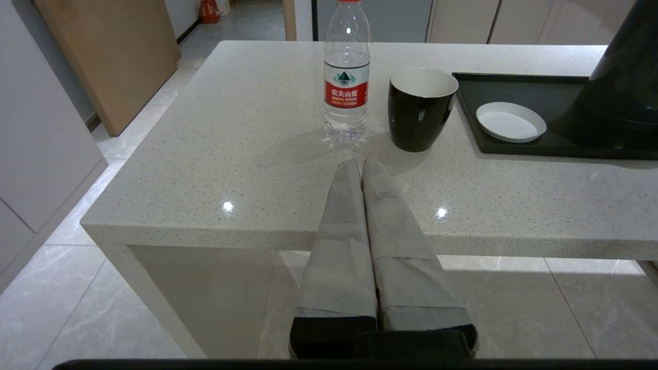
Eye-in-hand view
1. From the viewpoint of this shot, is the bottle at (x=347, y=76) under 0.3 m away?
No
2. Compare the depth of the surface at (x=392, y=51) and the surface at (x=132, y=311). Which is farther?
Probably the surface at (x=132, y=311).
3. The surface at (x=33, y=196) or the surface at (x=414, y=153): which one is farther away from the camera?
The surface at (x=33, y=196) is the more distant one.
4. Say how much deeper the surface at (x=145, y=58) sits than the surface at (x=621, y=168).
Close to 1.760 m.
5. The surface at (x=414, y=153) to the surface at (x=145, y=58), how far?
I get 2.357 m.
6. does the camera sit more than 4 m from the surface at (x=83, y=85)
No
